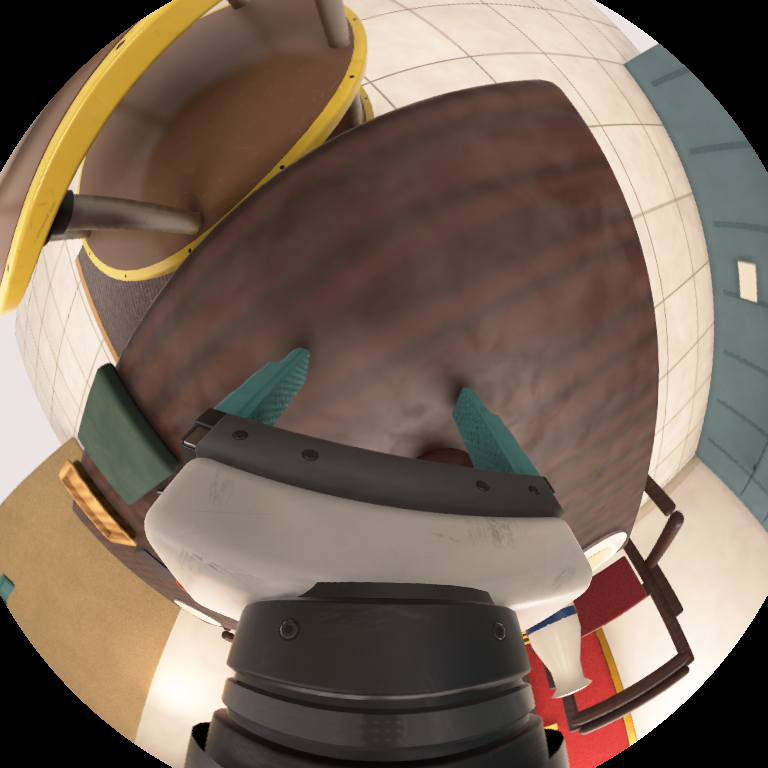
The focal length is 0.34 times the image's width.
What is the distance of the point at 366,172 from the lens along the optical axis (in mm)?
135

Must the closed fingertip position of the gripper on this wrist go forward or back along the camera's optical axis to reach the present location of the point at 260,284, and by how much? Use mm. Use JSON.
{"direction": "back", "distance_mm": 21}

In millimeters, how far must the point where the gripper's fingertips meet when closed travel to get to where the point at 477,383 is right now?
71

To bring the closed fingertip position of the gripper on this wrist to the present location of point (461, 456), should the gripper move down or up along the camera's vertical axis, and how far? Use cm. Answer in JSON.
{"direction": "down", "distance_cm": 6.0}

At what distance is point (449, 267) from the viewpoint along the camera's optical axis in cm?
16.1

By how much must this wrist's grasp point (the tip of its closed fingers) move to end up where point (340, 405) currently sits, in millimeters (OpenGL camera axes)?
(-34, -16, -15)

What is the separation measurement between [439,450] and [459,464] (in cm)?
2.1

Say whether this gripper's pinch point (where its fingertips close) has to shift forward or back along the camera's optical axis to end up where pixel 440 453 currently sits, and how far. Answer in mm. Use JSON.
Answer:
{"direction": "forward", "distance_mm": 24}

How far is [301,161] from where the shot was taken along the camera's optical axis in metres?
0.132

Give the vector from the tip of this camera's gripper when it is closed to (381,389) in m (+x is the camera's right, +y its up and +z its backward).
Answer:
(-0.002, -0.004, -0.010)

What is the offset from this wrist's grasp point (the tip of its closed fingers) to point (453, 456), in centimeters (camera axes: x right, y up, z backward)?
(5.7, -6.0, -2.1)

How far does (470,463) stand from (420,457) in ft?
0.142

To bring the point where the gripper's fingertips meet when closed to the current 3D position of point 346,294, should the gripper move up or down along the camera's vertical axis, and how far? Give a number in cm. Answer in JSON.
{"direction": "up", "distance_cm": 6.0}

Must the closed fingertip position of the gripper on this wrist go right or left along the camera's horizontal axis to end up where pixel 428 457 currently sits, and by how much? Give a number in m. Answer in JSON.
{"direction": "right", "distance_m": 0.036}

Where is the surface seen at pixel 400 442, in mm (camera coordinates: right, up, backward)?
(14, -48, -214)

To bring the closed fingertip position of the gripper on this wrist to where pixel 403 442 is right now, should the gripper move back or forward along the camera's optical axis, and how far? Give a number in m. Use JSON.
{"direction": "forward", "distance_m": 0.028}

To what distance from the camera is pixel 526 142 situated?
117 millimetres

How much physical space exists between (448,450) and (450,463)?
1.3cm

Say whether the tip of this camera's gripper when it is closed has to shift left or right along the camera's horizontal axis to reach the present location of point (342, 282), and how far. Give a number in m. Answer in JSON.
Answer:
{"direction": "left", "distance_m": 0.028}

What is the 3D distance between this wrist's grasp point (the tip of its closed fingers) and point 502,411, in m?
0.101
